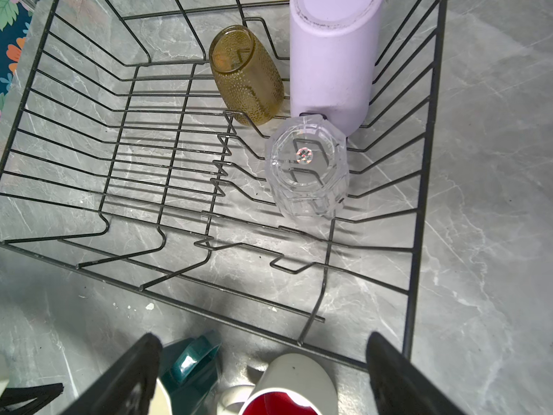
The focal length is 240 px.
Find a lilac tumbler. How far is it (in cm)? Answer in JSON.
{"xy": [335, 27], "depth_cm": 15.3}
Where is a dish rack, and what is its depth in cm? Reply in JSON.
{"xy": [142, 193], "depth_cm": 36.9}
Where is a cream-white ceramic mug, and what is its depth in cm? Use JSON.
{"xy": [276, 410], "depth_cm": 25.5}
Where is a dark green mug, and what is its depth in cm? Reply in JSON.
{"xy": [187, 373], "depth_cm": 20.3}
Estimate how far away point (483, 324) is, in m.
0.229
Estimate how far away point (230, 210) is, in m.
0.322
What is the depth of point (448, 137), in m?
0.264
